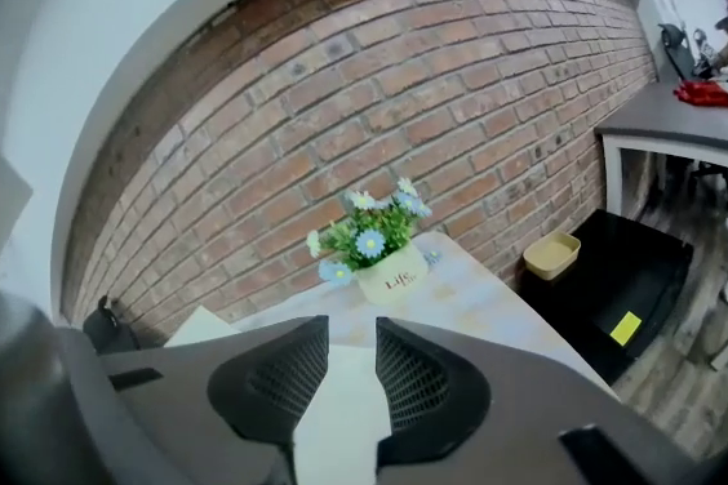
From where this photo was taken, how far away is the flower pot? Tell me briefly.
Answer: About 295 millimeters.
Compute the real length of the flower pot. Tell me briefly.
Answer: I make the flower pot about 116 millimeters.
